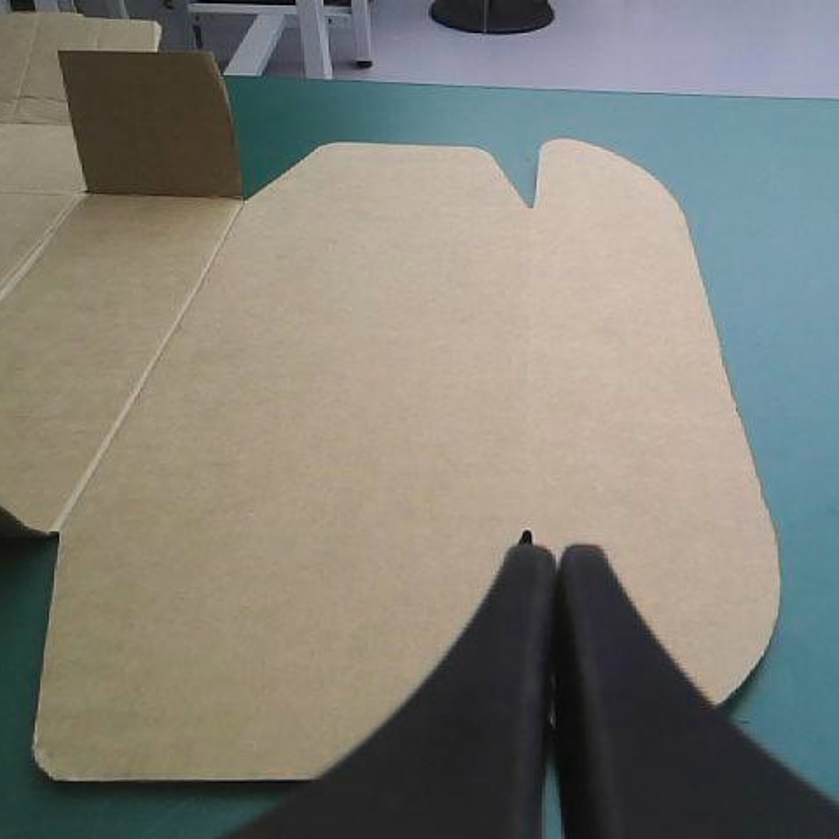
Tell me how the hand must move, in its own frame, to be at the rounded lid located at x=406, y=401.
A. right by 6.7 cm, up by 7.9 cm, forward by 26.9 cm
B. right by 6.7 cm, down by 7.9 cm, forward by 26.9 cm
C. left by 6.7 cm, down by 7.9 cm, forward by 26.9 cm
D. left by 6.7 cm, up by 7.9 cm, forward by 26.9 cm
C
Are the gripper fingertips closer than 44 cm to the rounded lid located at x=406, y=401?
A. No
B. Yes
B
